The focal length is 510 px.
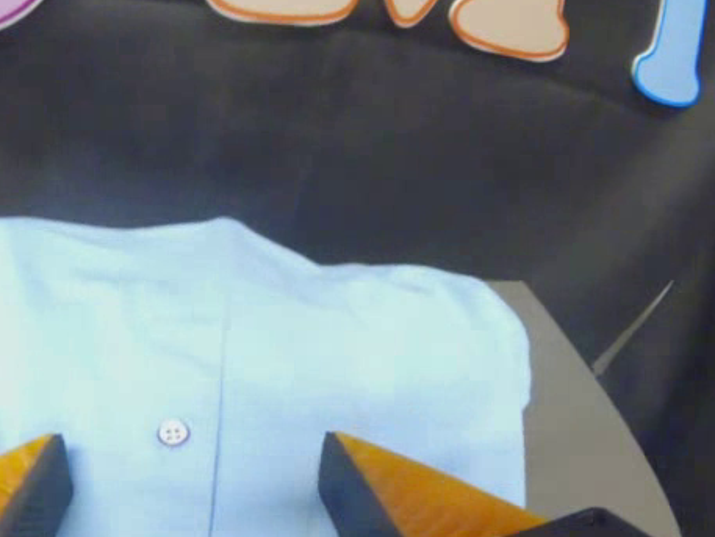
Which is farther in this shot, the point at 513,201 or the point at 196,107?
the point at 513,201

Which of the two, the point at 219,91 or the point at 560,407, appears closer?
the point at 560,407

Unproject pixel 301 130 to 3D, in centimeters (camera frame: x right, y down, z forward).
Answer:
(-4.1, -12.6, 39.6)

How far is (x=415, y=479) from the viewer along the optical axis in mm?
123

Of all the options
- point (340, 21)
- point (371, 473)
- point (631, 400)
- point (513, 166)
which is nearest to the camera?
point (371, 473)

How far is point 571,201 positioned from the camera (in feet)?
1.75

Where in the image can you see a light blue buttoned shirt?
(194, 390)

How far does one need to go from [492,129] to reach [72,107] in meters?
0.36

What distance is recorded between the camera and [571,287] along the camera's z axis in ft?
2.11

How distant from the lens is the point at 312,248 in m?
0.49

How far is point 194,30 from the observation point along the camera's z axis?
1.037 ft

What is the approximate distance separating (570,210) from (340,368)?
0.45m

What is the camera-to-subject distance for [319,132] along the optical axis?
40.1cm

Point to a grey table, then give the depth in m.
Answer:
(585, 437), 0.208 m

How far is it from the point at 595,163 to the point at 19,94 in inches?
21.86

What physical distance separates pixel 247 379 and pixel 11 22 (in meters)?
0.34

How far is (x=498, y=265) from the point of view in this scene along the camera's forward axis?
0.57 meters

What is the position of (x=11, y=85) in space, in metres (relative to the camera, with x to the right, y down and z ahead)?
(-0.259, -0.165, 0.306)

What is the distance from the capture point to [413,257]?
526 mm
